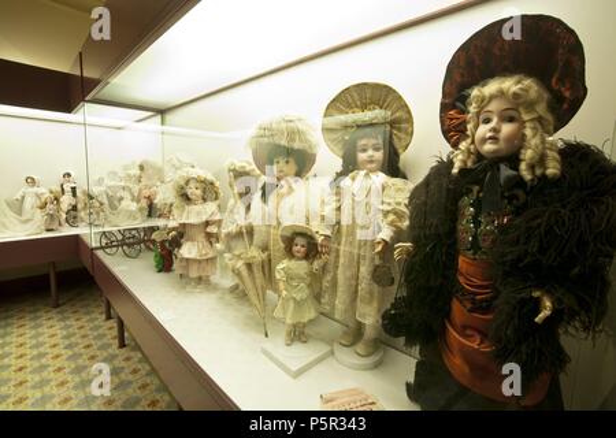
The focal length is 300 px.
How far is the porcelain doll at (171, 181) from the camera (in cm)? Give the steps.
Edges: (181, 158), (157, 218)
Actual span ≈ 33.5 cm
Span in pixels = √((181 - 157)² + (218 - 158)²) = 65 px
Depth = focal length × actual span / span in pixels = 300 × 33.5 / 65 = 154.6 cm
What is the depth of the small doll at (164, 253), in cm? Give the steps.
Edges: (162, 228), (162, 272)
Actual span ≈ 24.2 cm
Span in pixels = 272 - 228 = 44 px
Depth = focal length × actual span / span in pixels = 300 × 24.2 / 44 = 165.0 cm
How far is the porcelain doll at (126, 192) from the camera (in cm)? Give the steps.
Edges: (131, 167), (130, 225)
Actual span ≈ 37.6 cm
Span in pixels = √((131 - 130)² + (225 - 167)²) = 58 px
Depth = focal length × actual span / span in pixels = 300 × 37.6 / 58 = 194.5 cm
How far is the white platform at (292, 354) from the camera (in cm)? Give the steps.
Edges: (260, 348), (331, 353)
Actual span ≈ 20.6 cm
Span in pixels = √((331 - 260)² + (353 - 348)²) = 71 px
Depth = focal length × actual span / span in pixels = 300 × 20.6 / 71 = 87.0 cm
